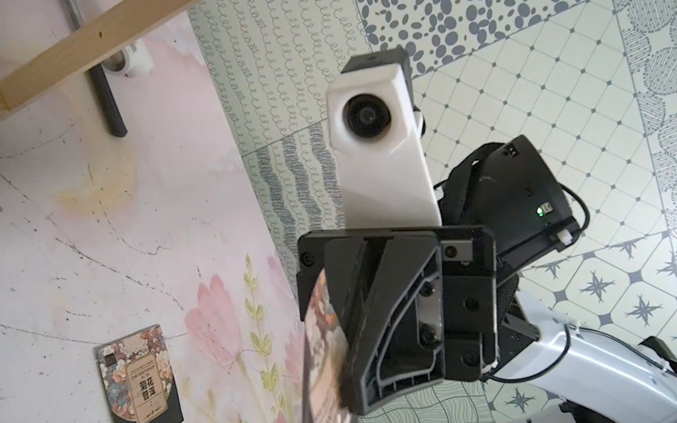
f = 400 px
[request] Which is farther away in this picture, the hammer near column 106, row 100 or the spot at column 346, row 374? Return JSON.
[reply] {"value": "hammer near column 106, row 100"}
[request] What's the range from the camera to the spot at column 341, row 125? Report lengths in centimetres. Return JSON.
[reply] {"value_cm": 18}
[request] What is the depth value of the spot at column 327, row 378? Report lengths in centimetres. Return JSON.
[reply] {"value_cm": 12}
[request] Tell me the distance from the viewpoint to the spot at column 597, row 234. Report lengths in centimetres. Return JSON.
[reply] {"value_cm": 70}
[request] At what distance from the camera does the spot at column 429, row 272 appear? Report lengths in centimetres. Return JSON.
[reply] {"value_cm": 18}
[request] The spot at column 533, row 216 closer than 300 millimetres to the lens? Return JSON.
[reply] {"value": true}
